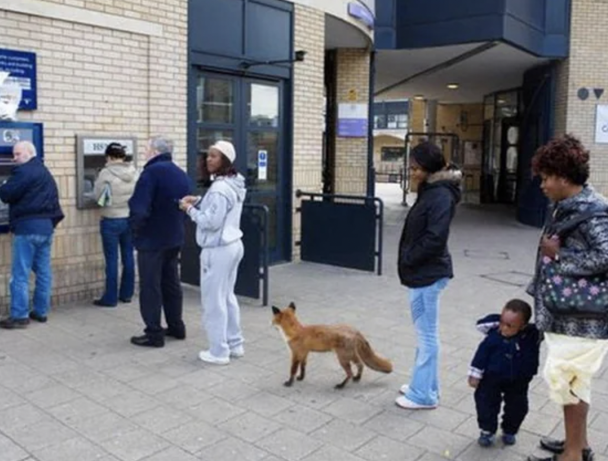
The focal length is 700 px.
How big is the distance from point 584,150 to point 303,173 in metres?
6.69

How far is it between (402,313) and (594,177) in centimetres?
935

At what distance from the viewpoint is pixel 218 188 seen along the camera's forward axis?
502cm

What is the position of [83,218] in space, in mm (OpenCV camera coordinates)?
(-2204, -118, 6986)

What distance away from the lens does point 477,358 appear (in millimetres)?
3768

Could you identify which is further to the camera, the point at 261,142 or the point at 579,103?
the point at 579,103

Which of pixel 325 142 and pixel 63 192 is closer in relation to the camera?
pixel 63 192

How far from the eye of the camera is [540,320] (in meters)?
3.49

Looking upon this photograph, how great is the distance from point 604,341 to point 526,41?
1143 cm

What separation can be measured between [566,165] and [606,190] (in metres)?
12.4

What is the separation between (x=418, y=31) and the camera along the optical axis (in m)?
13.5

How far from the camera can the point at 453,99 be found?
24.9 meters

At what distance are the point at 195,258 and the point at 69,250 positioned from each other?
1.44m

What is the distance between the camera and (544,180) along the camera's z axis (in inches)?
137

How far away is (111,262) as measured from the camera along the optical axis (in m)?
6.96

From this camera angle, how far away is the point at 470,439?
401 cm

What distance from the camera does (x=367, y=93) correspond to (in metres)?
12.9

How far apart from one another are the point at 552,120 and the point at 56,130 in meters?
11.6

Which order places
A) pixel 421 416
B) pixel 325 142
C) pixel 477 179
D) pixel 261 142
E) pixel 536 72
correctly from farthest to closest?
pixel 477 179 → pixel 536 72 → pixel 325 142 → pixel 261 142 → pixel 421 416

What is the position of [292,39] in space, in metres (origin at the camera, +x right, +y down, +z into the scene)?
(-0.15, -2.57, 9.44)

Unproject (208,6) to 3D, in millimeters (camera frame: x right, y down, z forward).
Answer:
(-1108, -2608, 8153)

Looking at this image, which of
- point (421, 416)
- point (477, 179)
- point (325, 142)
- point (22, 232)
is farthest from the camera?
point (477, 179)
